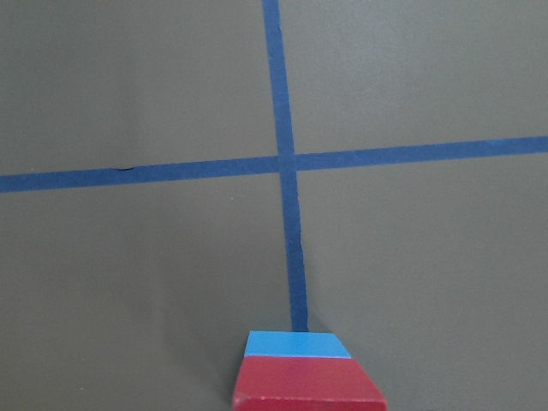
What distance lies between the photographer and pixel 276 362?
16.8 centimetres

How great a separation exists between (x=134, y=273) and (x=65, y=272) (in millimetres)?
39

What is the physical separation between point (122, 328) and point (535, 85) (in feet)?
0.94

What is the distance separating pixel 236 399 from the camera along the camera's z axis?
0.13 m

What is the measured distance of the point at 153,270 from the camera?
0.749 ft

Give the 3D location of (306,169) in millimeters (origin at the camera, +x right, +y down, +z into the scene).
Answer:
(19, -22, 236)

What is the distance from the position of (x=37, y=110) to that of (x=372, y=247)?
215 millimetres

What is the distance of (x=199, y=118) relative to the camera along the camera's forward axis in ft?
0.78

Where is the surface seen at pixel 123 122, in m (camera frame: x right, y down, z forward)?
(-0.090, -0.051, 0.237)

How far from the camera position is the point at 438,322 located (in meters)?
0.23

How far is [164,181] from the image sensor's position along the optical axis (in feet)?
0.77

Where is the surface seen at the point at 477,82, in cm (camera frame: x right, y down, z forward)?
(12.5, -7.7, 24.4)

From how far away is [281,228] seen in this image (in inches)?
9.14

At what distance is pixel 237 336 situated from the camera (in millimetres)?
225

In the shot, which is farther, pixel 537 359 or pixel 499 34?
pixel 499 34

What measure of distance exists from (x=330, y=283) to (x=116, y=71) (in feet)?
0.59

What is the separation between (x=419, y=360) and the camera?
226 mm

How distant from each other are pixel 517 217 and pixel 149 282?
0.719 ft

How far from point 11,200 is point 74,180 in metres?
0.04
